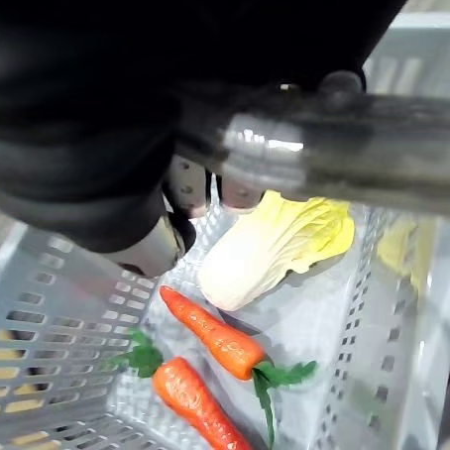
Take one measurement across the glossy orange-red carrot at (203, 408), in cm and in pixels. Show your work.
Actual span ≈ 3.3 cm
Opposite edges: (188, 421), (215, 399)
Span in the image = √((215 − 188)² + (421 − 399)²) = 35 px
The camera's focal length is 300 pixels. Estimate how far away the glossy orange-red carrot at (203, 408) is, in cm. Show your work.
Depth = focal length × actual span / span in the image = 300 × 3.3 / 35 = 28.3 cm
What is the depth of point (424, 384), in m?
0.13
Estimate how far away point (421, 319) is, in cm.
13.5
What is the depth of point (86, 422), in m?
0.31
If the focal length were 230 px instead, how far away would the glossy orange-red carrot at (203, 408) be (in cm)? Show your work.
Depth = focal length × actual span / span in the image = 230 × 3.3 / 35 = 21.7 cm
